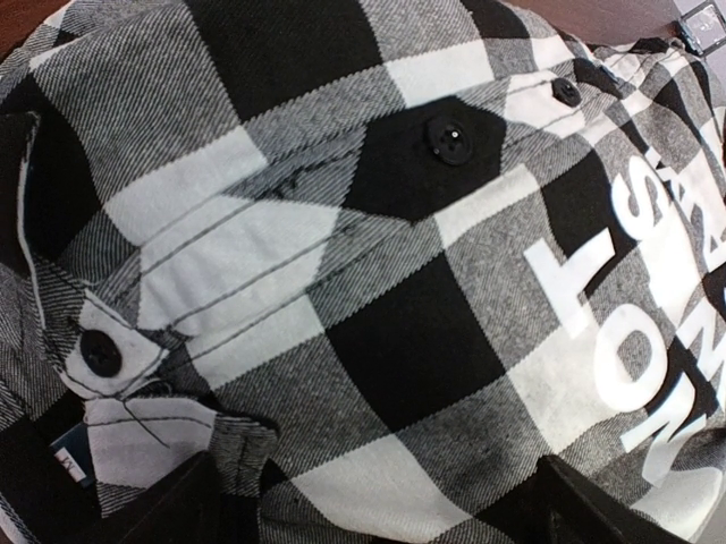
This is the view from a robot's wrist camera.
Q: If the arm slides the black button at pixel (99, 351) to the left in the image, does that move it away from or toward the clothing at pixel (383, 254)?
(1) away from
(2) toward
A: 1
Q: Would turning the camera to the right make the black button at pixel (99, 351) drift toward the edge of the frame?
(1) no
(2) yes
A: 2
Q: Trimming the image upward from its lower edge, which of the black button at pixel (99, 351) or the clothing is the first to be trimmed off?
(1) the black button
(2) the clothing
A: 1
